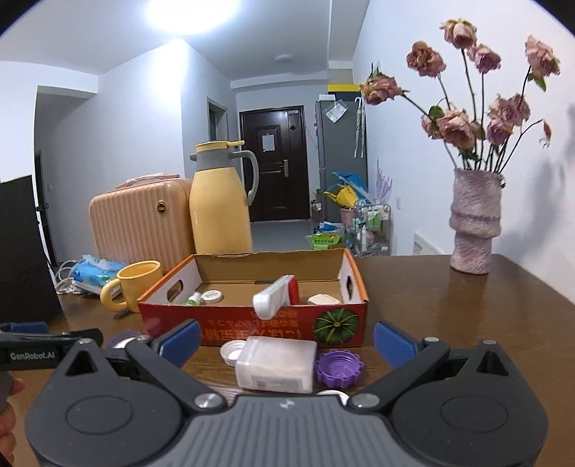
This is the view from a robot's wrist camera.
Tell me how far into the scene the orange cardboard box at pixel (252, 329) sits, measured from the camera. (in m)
0.342 meters.

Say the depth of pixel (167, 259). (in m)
0.601 meters.

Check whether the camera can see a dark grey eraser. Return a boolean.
False

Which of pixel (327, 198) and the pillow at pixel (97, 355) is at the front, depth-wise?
I'd need a view that shows the pillow, and this one doesn't.

